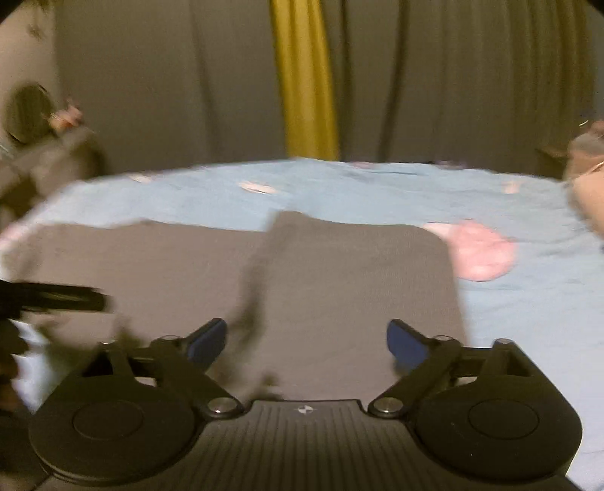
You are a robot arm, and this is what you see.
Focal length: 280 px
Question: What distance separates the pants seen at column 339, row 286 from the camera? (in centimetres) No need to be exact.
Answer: 26 centimetres, roughly.

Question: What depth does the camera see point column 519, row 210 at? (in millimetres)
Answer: Roughly 398 millimetres.

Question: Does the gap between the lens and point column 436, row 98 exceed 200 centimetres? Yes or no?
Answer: No

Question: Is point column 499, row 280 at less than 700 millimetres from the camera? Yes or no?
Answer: Yes

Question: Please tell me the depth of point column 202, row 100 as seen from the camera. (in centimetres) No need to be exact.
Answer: 115 centimetres.

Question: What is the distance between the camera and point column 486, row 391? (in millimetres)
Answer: It's about 54 millimetres away.

